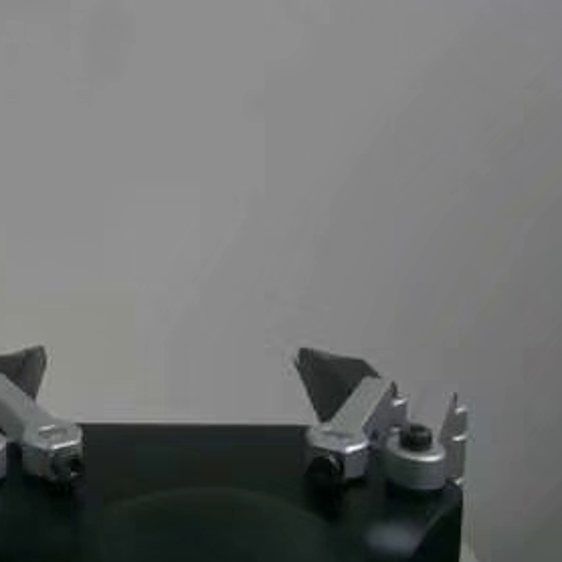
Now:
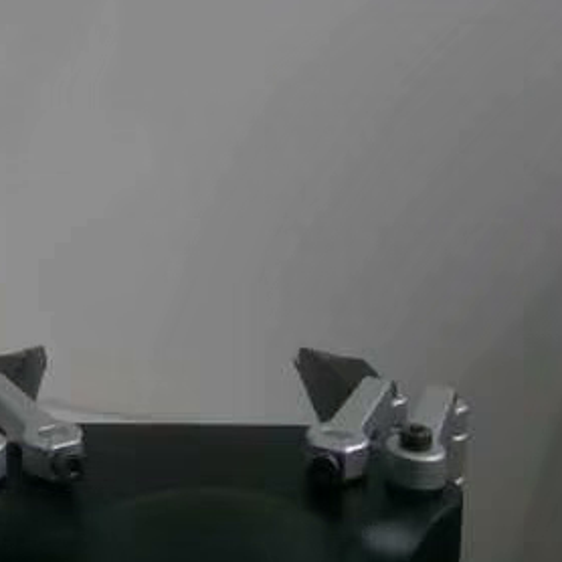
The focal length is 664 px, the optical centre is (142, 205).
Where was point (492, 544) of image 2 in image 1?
out of view
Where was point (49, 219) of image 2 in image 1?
[129, 283]
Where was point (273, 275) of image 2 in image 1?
[376, 323]
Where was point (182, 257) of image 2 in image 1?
[274, 312]
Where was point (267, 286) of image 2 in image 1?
[370, 334]
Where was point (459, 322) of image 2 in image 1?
out of view
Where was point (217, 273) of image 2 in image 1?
[313, 326]
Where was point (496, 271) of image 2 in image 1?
out of view
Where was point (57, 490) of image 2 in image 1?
on the gripper
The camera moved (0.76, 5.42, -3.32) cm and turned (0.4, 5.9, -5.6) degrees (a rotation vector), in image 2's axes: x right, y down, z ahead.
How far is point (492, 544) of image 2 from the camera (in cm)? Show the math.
Match in image 1: out of view, so can't triangulate
Depth ≈ 64.7 cm
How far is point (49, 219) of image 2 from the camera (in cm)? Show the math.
Match in image 1: (129, 283)
Lens distortion: small
Corrected for the turn = (129, 283) rotated by (-0.4, -5.9, 5.6) degrees = (52, 283)
Disparity in y = 283 − 219 = 64 px
Pixels from centre = 283 − 205 = 78 px
Depth = (focal length × move down − pixels from centre × move ahead) / disparity = (664 × 5.42 − 78 × (-3.32)) / 64 = (3598.88 − (-258.96)) / 64 = 3857.84 / 64 = 60.3 cm
